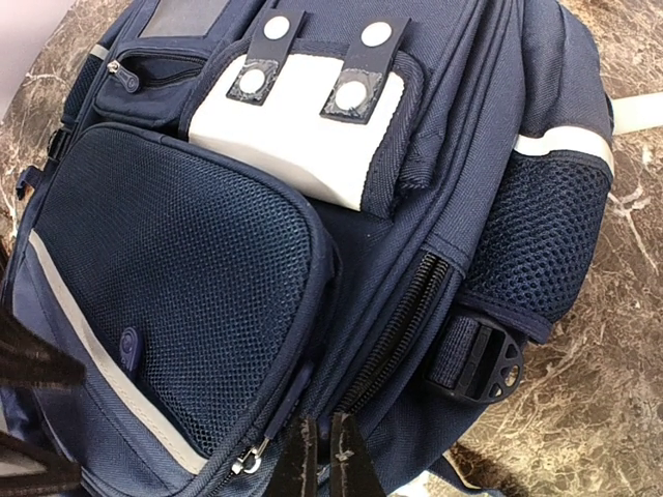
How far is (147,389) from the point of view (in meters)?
0.120

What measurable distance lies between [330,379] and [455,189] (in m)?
0.080

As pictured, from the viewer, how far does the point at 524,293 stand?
0.363 feet

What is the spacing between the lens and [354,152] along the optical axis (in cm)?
12.8

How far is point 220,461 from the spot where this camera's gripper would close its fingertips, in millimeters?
41

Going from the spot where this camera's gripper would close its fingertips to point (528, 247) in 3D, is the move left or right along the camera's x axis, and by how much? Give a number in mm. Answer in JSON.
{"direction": "right", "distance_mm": 75}

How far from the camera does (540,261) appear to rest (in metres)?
0.111

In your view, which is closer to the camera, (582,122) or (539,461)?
(582,122)

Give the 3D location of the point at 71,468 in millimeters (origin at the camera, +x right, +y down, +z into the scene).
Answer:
(-113, 99, 111)

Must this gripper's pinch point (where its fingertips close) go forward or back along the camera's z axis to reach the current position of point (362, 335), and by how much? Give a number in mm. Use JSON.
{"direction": "forward", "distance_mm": 20}

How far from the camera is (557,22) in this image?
5.32 inches

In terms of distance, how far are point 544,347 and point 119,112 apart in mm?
299

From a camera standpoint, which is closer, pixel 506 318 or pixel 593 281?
pixel 506 318

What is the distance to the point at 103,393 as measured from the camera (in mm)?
126

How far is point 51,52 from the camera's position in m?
0.351

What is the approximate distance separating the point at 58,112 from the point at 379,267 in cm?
41.5

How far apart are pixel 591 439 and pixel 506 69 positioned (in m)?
0.214

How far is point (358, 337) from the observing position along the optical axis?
0.113 metres

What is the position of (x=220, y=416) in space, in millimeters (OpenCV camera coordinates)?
(-35, 57, 108)

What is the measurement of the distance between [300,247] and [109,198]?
0.377 ft

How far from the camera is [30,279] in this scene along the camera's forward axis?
0.561 ft

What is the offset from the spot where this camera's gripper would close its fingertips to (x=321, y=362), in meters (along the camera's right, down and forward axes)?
(0.000, -0.015, 0.019)

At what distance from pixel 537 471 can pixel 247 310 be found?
19.9 cm

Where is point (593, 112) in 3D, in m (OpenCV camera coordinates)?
(0.113, -0.057, 0.111)

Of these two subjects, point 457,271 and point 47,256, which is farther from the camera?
point 47,256
